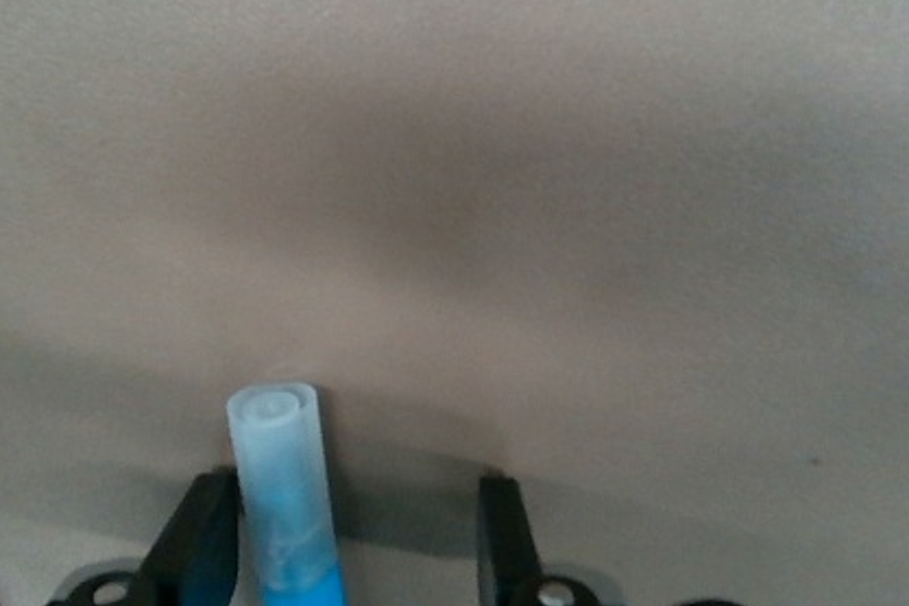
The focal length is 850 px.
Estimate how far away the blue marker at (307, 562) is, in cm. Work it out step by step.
Real size ≈ 1.5 cm
Edges: (255, 569), (339, 558)
Size in pixels = √((339 − 255)² + (569 − 558)²) = 85 px
Distance = focal length × real size / size in pixels = 850 × 1.5 / 85 = 15.0 cm
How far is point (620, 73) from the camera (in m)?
0.132
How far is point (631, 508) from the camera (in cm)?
15.7
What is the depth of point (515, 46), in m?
0.131
